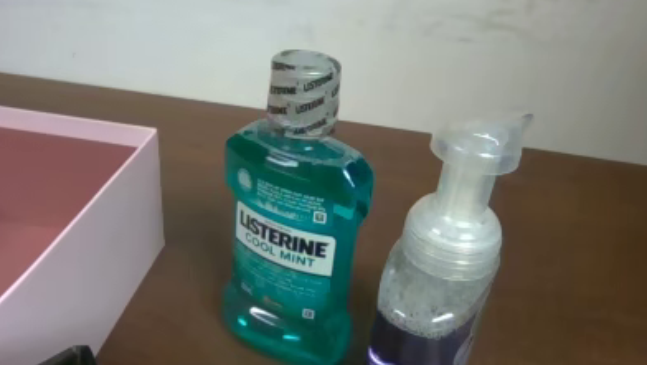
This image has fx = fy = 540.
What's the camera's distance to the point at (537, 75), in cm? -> 57 centimeters
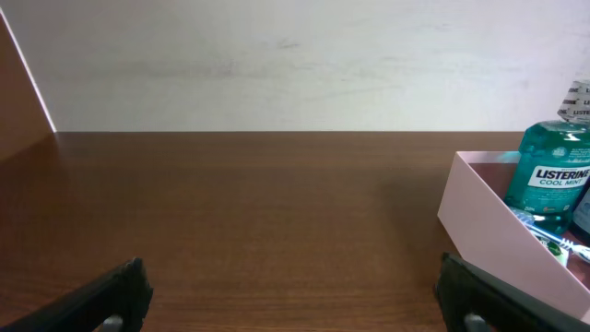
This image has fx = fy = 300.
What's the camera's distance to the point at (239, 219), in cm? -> 39 centimeters
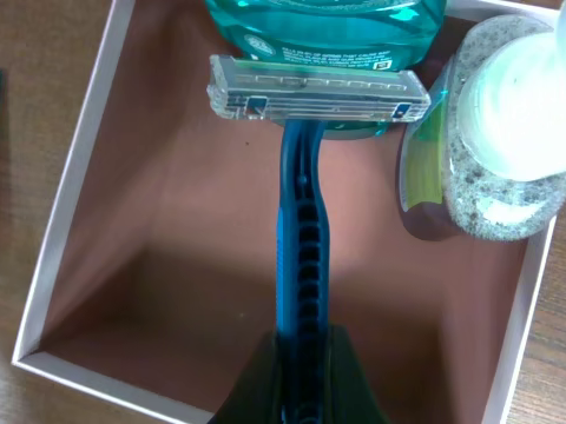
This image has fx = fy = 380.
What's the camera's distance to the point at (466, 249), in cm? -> 22 centimeters
